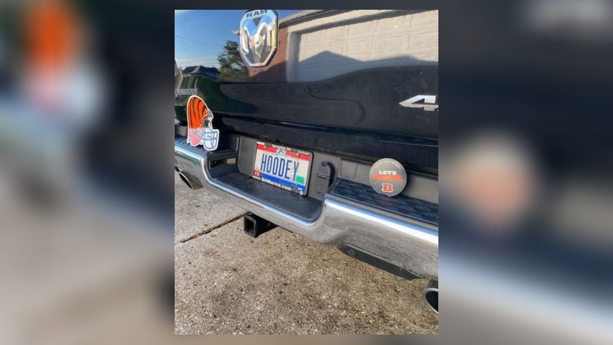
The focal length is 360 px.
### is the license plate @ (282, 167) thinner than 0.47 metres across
yes

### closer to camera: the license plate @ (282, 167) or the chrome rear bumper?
chrome rear bumper

